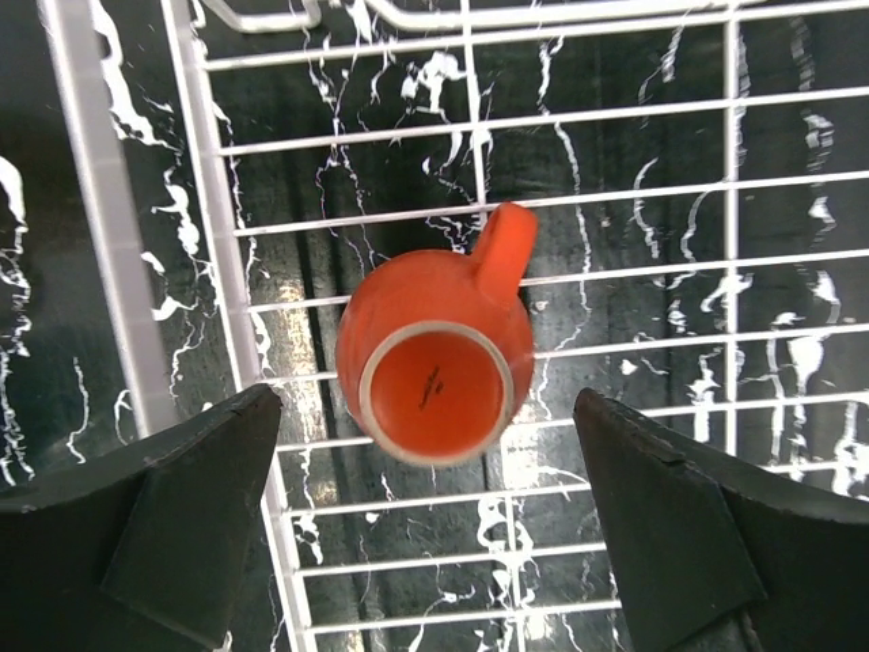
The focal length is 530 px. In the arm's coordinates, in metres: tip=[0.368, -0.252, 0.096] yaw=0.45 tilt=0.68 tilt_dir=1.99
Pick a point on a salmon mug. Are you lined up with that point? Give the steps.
Salmon mug: at (436, 345)
Going straight down, the gripper lands at: (429, 399)
Gap right in the image ~ 0.002 m
Gap up in the image ~ 0.019 m
Image right, in the arm's axes = (cos(yaw), sin(yaw)) = (cos(0.45), sin(0.45)) = (0.900, 0.435)
Image up, in the arm's axes = (-sin(yaw), cos(yaw)) = (-0.435, 0.900)
Move = gap right * image right + gap up * image up = 0.002 * (0.900, 0.435) + 0.019 * (-0.435, 0.900) = (-0.006, 0.018) m
New position = tip + move = (0.368, -0.252) + (-0.006, 0.018) = (0.362, -0.234) m
Distance to move = sqrt((-0.006)**2 + 0.018**2) = 0.019 m
Lined up (within 0.02 m)? 0.019 < 0.02, so yes
